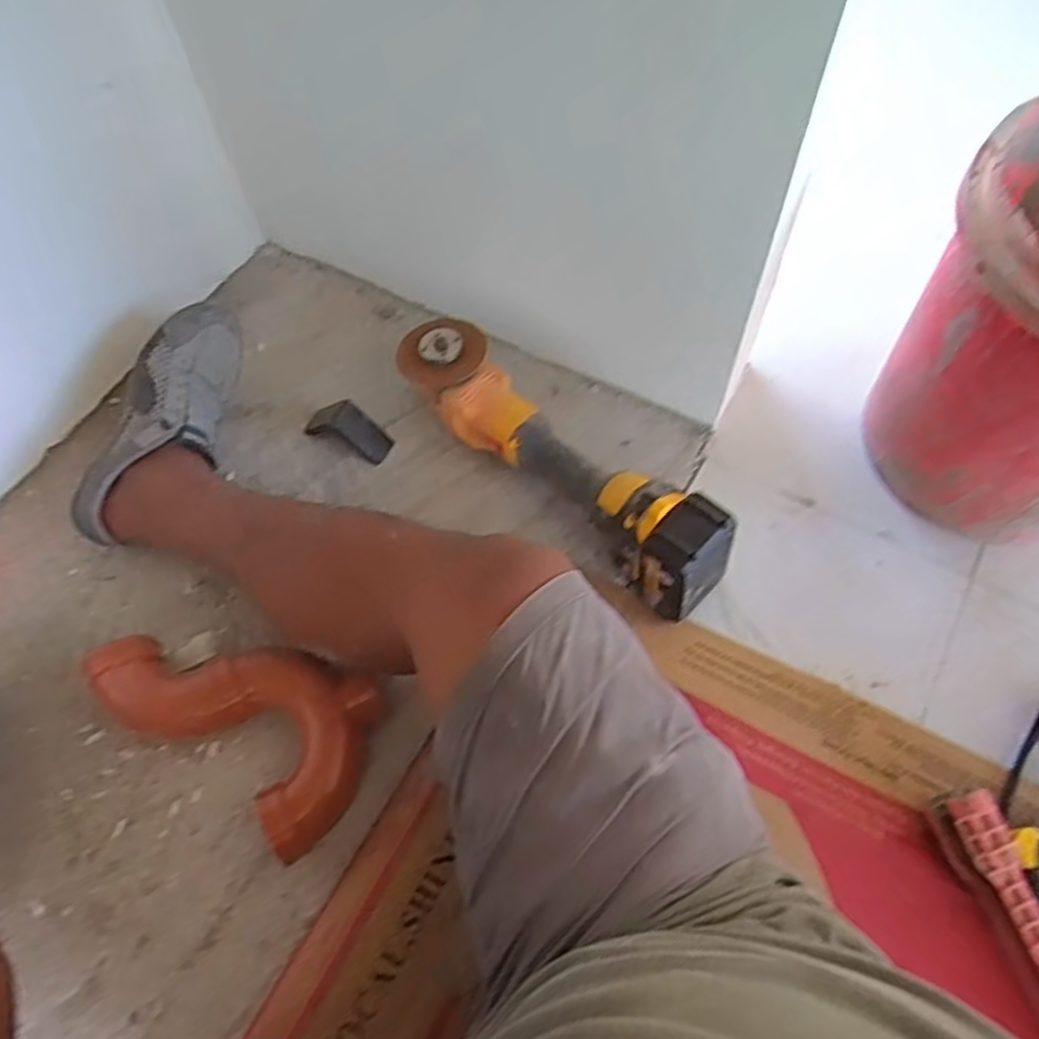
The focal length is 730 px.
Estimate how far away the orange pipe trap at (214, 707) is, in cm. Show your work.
Edge pixels: (99, 646), (322, 838)
True span ≈ 25.9 cm
Apparent span = √((322 - 99)² + (838 - 646)²) = 294 px
Depth = focal length · true span / apparent span = 730 · 25.9 / 294 = 64.3 cm
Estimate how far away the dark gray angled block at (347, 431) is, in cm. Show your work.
Edge pixels: (314, 414), (392, 449)
True span ≈ 9.3 cm
Apparent span = √((392 - 314)² + (449 - 414)²) = 85 px
Depth = focal length · true span / apparent span = 730 · 9.3 / 85 = 79.9 cm
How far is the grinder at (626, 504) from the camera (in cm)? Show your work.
Edge pixels: (419, 325), (716, 586)
True span ≈ 39.2 cm
Apparent span = √((716 - 419)² + (586 - 325)²) = 395 px
Depth = focal length · true span / apparent span = 730 · 39.2 / 395 = 72.4 cm
